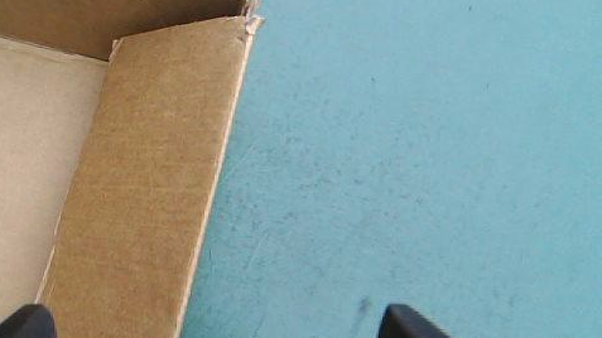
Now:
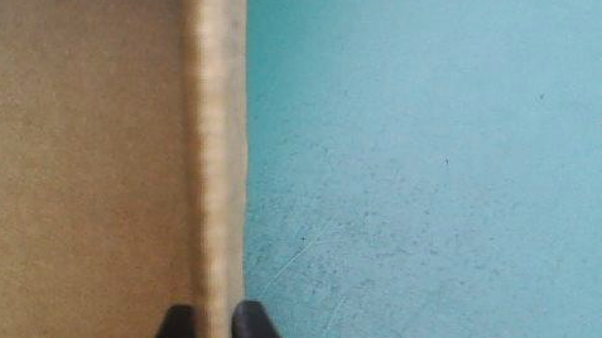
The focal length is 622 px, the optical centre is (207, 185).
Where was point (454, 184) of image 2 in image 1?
[380, 106]
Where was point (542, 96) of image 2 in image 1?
[470, 7]
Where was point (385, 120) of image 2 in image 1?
[309, 31]
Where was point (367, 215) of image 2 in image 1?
[290, 141]
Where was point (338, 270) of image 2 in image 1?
[259, 204]
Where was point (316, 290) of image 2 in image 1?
[235, 227]
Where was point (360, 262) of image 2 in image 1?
[282, 195]
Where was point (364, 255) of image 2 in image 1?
[286, 186]
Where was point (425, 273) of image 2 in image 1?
[350, 204]
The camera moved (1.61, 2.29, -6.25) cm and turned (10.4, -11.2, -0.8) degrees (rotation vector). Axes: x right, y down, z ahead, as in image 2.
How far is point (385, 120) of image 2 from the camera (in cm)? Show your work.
Same point in image 1: (309, 31)
Lens distortion: small
Corrected for the turn = (309, 31) rotated by (-10.4, 11.2, 0.8) degrees = (437, 145)
Parallax in x = 437 − 385 = 52 px
Pixels from centre = 437 − 207 = 230 px
Depth = (focal length × move right − pixels from centre × move ahead) ÷ parallax = (622 × 1.61 − 230 × (-6.25)) ÷ 52 = (1001.42 − (-1437.5)) ÷ 52 = 2438.92 ÷ 52 = 46.9 cm
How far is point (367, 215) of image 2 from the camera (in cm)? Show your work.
Same point in image 1: (290, 141)
Lens distortion: small
Corrected for the turn = (290, 141) rotated by (-10.4, 11.2, 0.8) degrees = (420, 257)
Parallax in x = 420 − 367 = 53 px
Pixels from centre = 420 − 207 = 213 px
Depth = (focal length × move right − pixels from centre × move ahead) ÷ parallax = (622 × 1.61 − 213 × (-6.25)) ÷ 53 = (1001.42 − (-1331.25)) ÷ 53 = 2332.67 ÷ 53 = 44.0 cm
